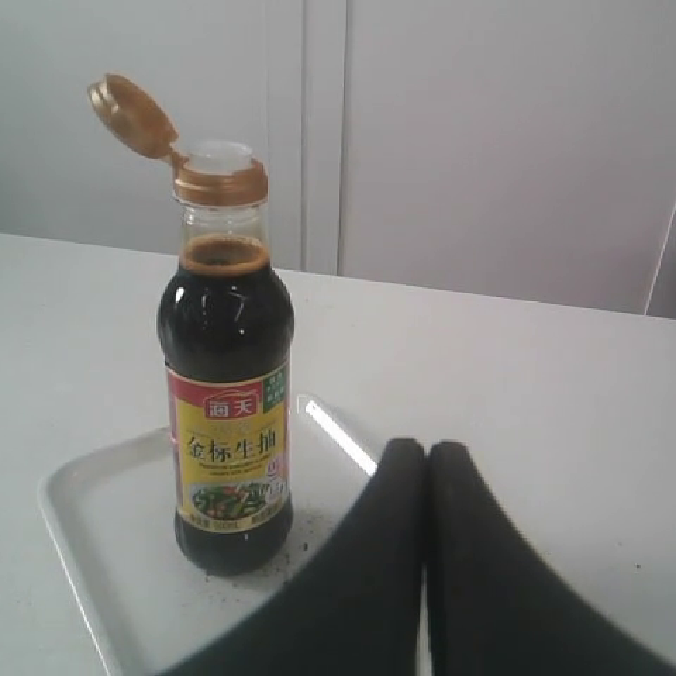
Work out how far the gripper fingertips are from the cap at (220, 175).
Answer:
About 22.6 centimeters
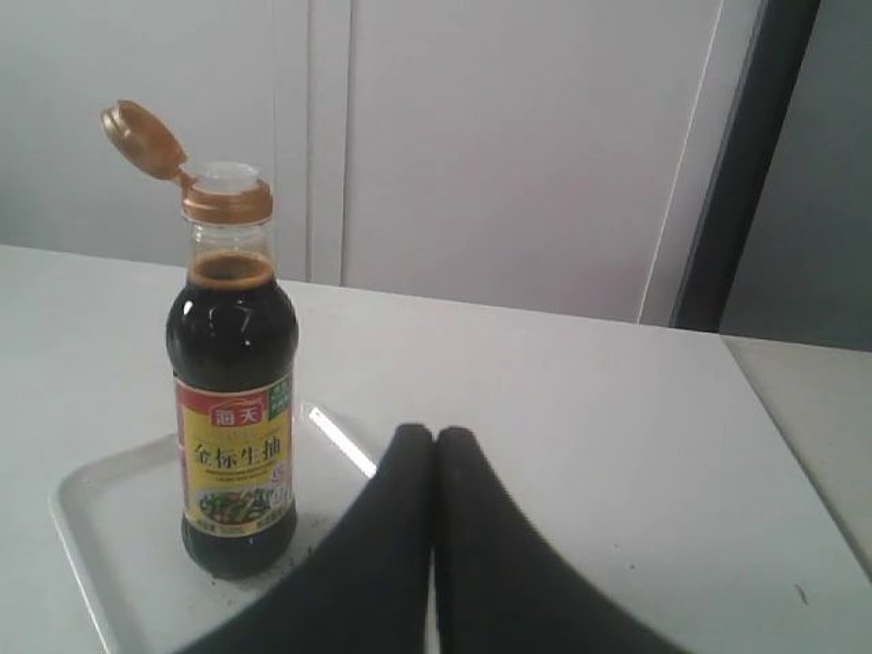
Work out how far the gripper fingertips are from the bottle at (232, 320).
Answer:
About 23.1 centimeters
